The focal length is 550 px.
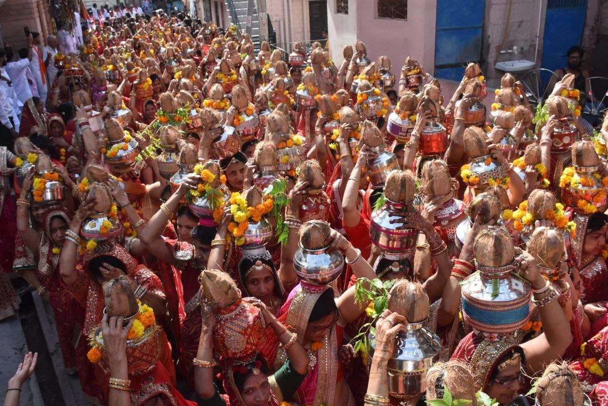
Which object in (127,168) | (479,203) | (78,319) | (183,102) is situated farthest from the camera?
(183,102)

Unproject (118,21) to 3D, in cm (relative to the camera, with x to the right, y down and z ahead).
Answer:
(-926, -905, 2733)

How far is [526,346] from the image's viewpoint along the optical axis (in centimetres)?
323

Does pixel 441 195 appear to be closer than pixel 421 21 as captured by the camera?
Yes

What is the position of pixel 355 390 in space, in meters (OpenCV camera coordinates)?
(0.34, 1.22, 3.59)

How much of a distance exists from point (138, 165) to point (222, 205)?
2468mm

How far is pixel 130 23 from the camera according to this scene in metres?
26.2

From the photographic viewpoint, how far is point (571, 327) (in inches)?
135

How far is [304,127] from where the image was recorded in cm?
776

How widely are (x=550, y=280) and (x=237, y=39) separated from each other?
14397 mm

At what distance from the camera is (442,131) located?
5690 mm

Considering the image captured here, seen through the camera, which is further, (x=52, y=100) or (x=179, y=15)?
(x=179, y=15)

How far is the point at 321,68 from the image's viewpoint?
31.8 ft

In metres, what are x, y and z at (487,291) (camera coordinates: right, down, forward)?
(0.94, 0.45, 2.83)

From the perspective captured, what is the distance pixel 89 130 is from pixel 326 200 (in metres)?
3.21

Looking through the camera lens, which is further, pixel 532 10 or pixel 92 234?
pixel 532 10

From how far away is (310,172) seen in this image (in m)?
4.25

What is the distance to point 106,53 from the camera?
13660 mm

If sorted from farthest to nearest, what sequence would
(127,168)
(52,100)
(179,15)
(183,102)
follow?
1. (179,15)
2. (52,100)
3. (183,102)
4. (127,168)

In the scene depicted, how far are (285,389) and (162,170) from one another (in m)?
3.69

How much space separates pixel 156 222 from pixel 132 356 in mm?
1646

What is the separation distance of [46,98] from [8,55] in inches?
47.5

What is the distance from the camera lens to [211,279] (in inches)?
116
